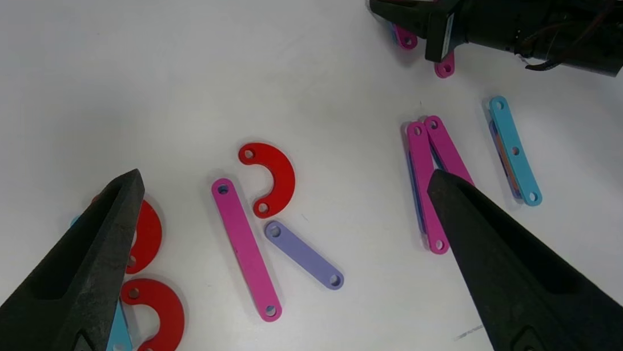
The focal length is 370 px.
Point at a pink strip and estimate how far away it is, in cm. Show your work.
Location: (232, 212)
Endpoints: (219, 179), (273, 321)
Span in the image = √((273 - 219)² + (321 - 179)²) = 152 px
Real span ≈ 13.2 cm
Depth = focal length · real span / span in the image = 370 · 13.2 / 152 = 32.1 cm
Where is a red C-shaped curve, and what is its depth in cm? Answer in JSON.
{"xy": [257, 153], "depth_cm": 33.6}
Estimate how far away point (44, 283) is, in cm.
7.7
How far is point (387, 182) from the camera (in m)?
0.359
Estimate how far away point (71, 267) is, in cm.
8.2
